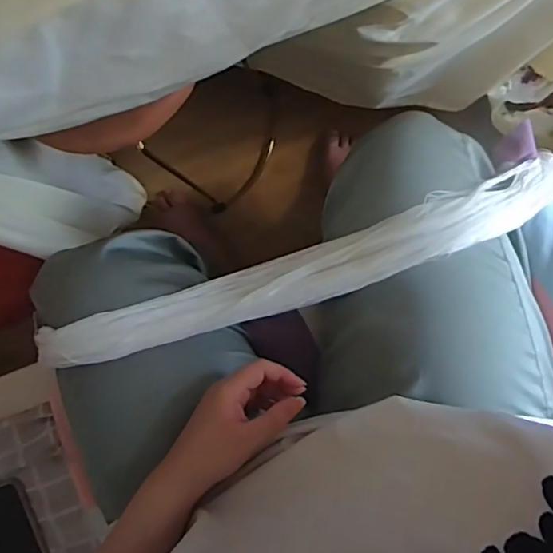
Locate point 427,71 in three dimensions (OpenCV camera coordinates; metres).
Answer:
(0.227, -0.307, 0.812)

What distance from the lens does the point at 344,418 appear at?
480 millimetres

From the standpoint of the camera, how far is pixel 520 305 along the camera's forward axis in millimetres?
508

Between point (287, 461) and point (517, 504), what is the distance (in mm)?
212

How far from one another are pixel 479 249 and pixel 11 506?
2.065 ft

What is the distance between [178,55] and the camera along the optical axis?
17.64 inches

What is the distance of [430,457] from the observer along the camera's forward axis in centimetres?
37.7

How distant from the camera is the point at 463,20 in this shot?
60.1cm

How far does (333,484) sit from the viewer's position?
411 millimetres

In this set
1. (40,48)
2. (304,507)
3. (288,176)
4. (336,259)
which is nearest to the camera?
(40,48)

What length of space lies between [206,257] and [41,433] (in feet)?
1.677

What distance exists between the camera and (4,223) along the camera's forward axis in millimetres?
663

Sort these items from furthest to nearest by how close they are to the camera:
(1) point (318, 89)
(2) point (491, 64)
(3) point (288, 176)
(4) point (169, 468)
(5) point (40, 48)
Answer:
1. (3) point (288, 176)
2. (1) point (318, 89)
3. (2) point (491, 64)
4. (4) point (169, 468)
5. (5) point (40, 48)

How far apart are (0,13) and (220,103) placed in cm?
69.5

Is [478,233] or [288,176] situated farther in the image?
[288,176]

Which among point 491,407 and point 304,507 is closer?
point 304,507

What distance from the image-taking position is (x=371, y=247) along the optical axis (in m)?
0.515

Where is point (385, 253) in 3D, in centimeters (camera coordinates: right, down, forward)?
(10.2, -2.1, 51.0)

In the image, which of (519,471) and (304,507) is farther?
(304,507)

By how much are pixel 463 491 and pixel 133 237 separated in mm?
441

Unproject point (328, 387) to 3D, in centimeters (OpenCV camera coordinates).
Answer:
(5.4, 11.7, 58.0)

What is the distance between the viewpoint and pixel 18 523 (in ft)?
2.295

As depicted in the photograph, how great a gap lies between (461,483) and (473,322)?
191 millimetres
